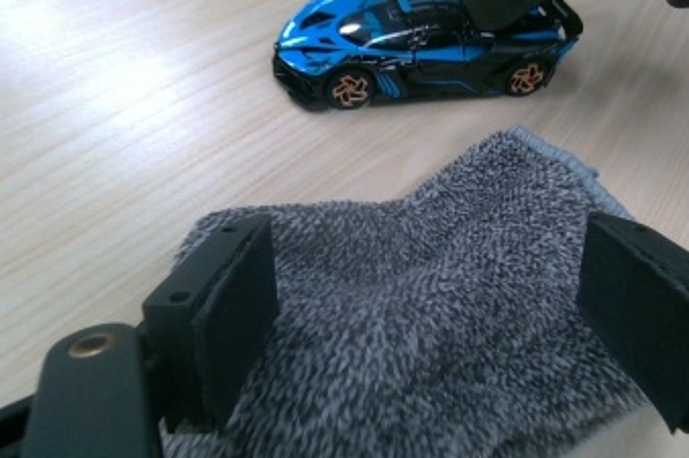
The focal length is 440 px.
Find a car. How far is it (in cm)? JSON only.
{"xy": [425, 47], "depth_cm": 20.3}
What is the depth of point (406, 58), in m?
0.199
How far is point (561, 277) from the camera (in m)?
0.136
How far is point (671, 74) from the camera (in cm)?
25.7
